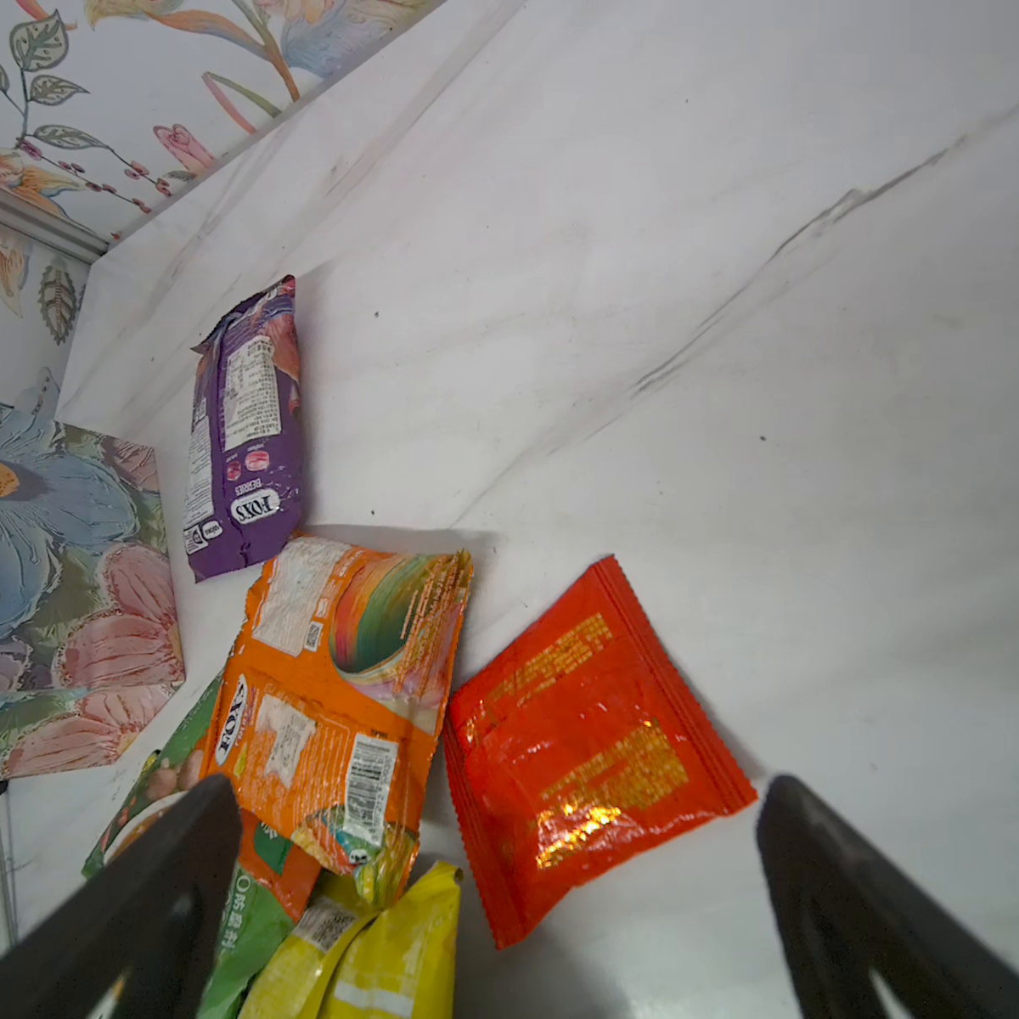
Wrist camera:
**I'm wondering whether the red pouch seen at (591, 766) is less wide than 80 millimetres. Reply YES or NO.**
NO

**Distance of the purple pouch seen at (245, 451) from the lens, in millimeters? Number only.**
338

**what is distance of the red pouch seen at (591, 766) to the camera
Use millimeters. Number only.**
189

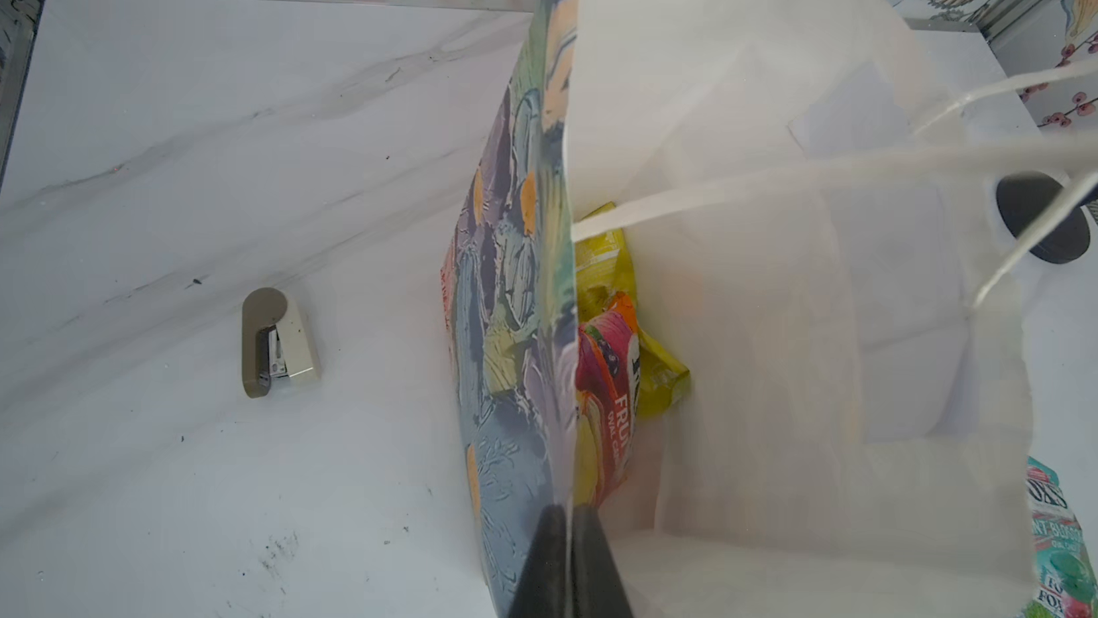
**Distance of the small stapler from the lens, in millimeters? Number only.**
297

